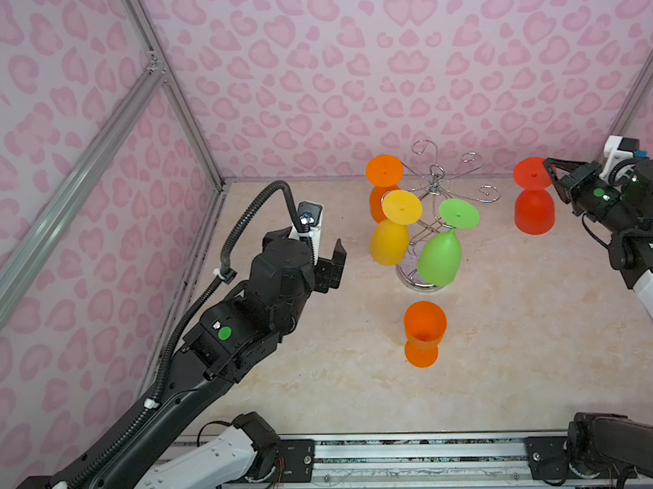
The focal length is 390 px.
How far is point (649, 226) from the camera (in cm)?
56.2
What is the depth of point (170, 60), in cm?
95.3
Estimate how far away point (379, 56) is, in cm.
96.9
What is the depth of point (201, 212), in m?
1.19
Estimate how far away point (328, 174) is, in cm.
125.4
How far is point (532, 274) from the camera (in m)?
1.02
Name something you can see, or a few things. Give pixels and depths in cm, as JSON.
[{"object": "orange plastic wine glass", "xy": [424, 319], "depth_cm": 77.6}]
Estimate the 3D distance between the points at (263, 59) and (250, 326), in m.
0.73
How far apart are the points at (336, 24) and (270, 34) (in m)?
0.16
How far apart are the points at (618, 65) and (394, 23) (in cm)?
57.0
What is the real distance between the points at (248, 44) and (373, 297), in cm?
67.7
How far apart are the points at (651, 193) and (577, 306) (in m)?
0.50
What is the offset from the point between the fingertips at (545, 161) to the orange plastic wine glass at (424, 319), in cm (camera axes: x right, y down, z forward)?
-22.2, 30.7, 4.4
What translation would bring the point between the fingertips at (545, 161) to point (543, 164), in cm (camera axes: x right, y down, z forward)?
-0.4, 0.6, 0.0
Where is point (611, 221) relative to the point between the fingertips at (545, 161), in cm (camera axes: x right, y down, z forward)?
5.3, 10.9, -11.9
